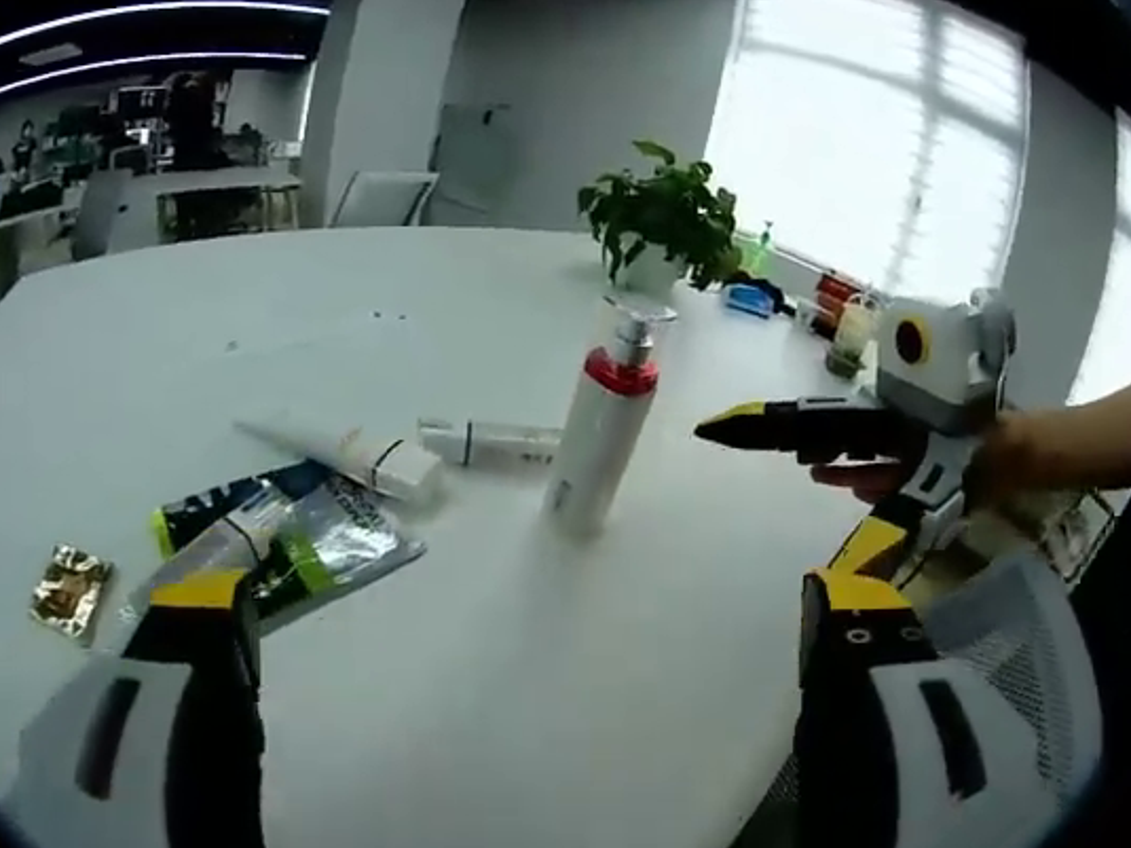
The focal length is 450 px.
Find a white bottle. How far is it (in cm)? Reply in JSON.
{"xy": [618, 381], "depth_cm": 24.6}
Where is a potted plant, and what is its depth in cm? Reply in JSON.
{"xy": [660, 227], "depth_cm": 84.3}
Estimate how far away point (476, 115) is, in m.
3.160
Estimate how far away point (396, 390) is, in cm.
42.3
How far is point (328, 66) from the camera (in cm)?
215.1
